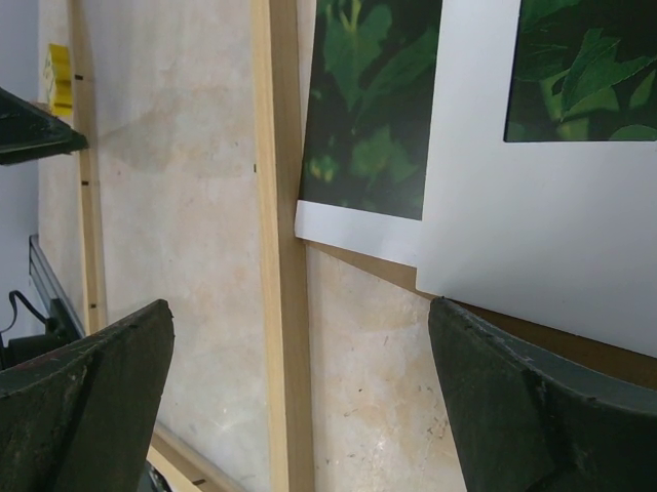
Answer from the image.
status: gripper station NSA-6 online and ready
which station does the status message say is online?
the status message says station NSA-6 is online.
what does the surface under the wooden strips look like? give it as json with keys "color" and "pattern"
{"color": "beige", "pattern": "mottled"}
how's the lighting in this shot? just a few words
fairly dim and soft
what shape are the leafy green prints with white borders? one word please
rectangular
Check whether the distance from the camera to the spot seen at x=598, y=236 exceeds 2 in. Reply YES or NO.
YES
